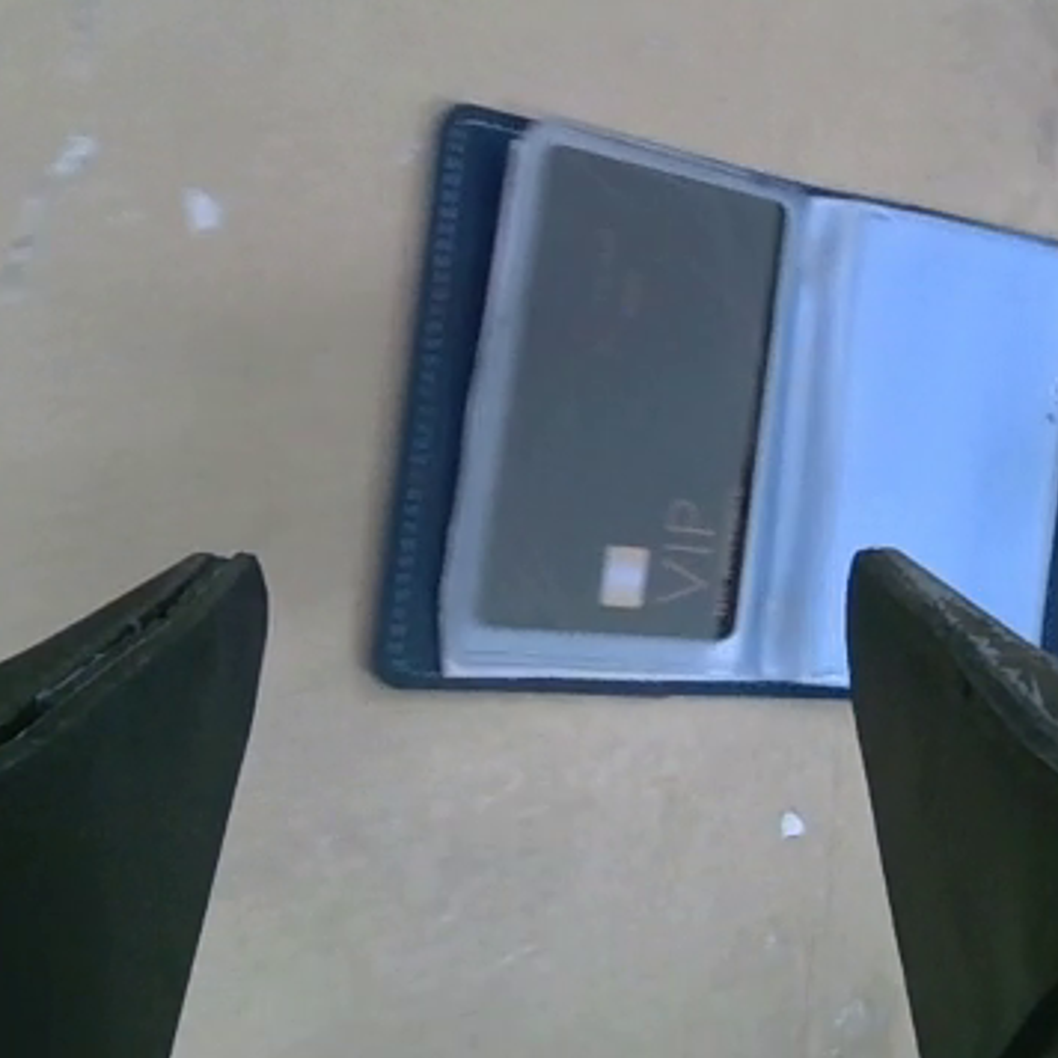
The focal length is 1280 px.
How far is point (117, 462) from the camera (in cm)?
20.7
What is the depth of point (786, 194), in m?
0.250
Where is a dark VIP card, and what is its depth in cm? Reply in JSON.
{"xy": [619, 426], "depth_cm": 23.2}
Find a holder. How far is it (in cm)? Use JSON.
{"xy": [958, 420], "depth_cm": 26.4}
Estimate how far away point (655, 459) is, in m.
0.235
